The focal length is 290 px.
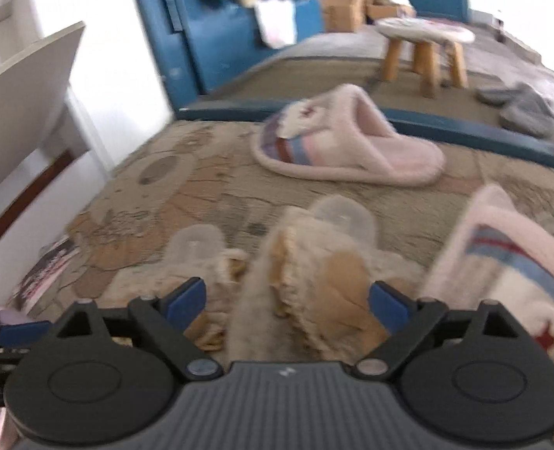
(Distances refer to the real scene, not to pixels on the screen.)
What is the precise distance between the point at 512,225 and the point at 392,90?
62.5cm

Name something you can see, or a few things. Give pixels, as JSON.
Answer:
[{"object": "fluffy cream slipper", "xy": [316, 278]}]

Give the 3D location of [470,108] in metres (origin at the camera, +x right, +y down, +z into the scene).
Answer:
(0.445, -0.267, 0.520)

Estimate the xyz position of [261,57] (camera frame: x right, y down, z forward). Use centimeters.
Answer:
(-5.5, -54.1, 82.9)

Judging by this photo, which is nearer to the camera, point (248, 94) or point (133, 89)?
point (133, 89)

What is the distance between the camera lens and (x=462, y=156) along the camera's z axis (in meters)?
0.341

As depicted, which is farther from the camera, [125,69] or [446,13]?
[446,13]

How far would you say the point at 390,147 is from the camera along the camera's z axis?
0.337 metres

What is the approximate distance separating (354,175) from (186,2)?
60.3cm

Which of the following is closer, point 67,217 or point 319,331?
point 319,331

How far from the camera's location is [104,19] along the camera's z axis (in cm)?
38.7

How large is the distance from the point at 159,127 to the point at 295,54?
0.742 metres

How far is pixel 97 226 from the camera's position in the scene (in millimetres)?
404

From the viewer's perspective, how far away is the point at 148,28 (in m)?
0.478

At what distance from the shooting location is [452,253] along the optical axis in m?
0.158

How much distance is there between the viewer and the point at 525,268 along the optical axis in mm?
116

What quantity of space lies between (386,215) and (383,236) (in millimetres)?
30

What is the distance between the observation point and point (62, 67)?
0.881 feet
